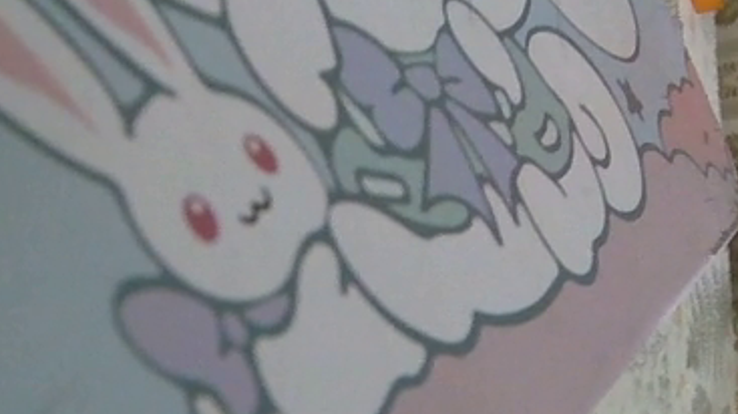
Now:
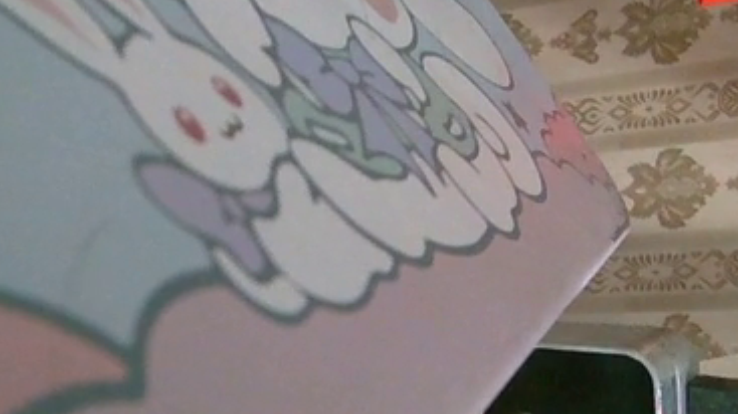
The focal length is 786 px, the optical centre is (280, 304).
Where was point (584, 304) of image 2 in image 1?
out of view
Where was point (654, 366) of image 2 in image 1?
out of view
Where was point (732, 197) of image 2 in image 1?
out of view
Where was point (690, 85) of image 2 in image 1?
out of view
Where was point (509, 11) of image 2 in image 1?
out of view
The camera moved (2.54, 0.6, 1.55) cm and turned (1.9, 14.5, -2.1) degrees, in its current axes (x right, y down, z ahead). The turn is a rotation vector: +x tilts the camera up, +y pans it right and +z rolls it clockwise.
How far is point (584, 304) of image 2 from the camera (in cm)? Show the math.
In image 1: out of view, so can't triangulate
Depth ≈ 68.8 cm
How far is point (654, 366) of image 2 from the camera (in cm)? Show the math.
In image 1: out of view, so can't triangulate
Depth ≈ 15.3 cm
